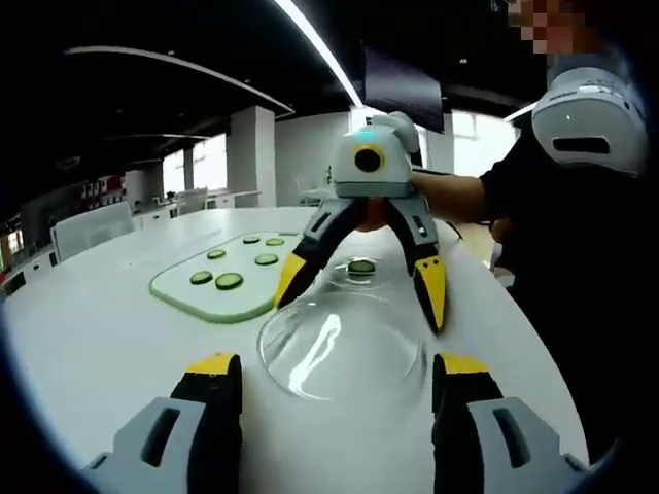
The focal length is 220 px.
What depth would a depth sensor at the camera report for the point at (389, 90)? -> 753 millimeters
Is the point at (293, 140) nearer than 4000 millimeters to the camera or not? (Y/N) -> N
How far does the point at (324, 146) sit from the point at (389, 90)? -> 4247 millimeters
